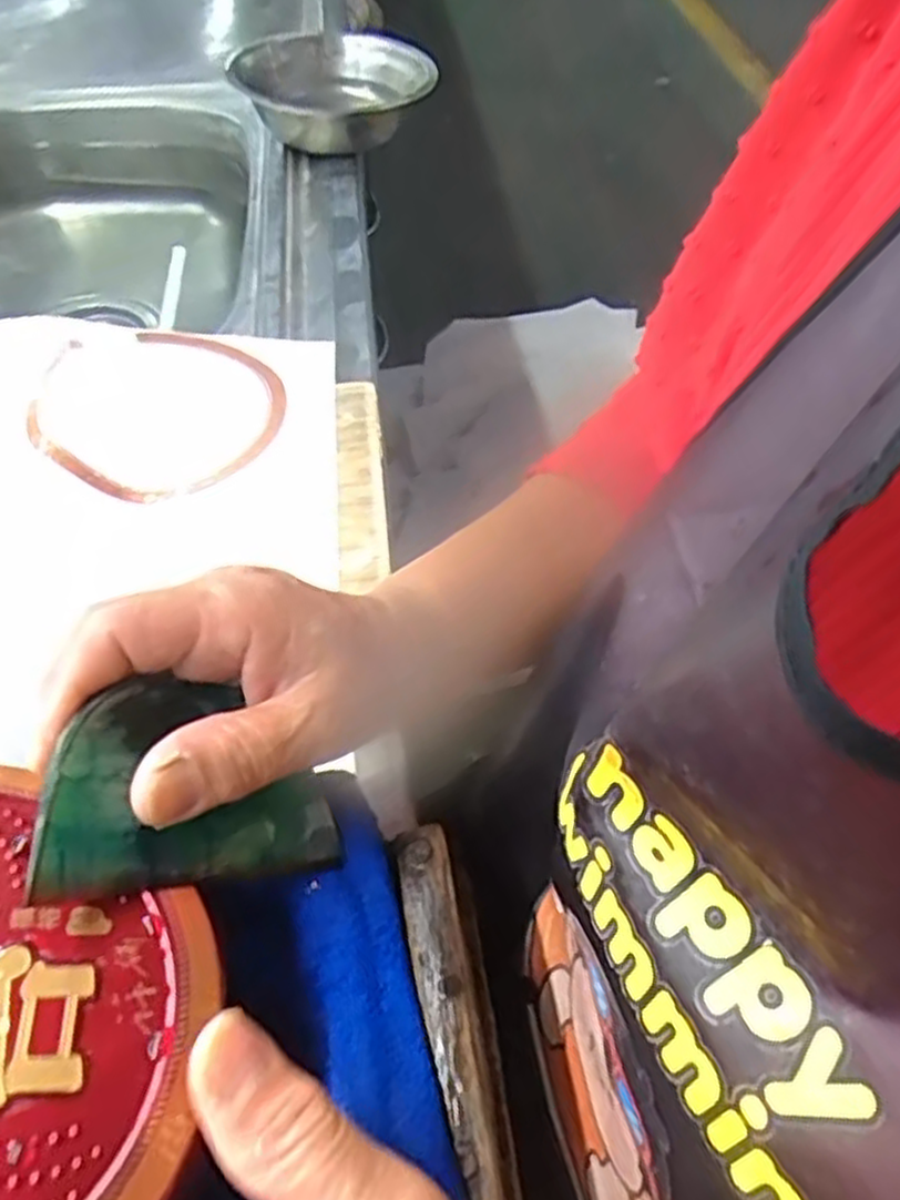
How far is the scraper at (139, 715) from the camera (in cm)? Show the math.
Opposite edges: (33, 830), (337, 830)
Physical size ≈ 8.6 cm
Size in pixels = 337 - 33 = 304 px
Focal length ≈ 850 px
Distance = focal length · physical size / size in pixels = 850 · 8.6 / 304 = 24.0 cm
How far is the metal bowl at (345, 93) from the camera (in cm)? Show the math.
Opposite edges: (228, 79), (437, 66)
Physical size ≈ 17.8 cm
Size in pixels = √((437 - 228)² + (79 - 66)²) = 209 px
Distance = focal length · physical size / size in pixels = 850 · 17.8 / 209 = 72.4 cm
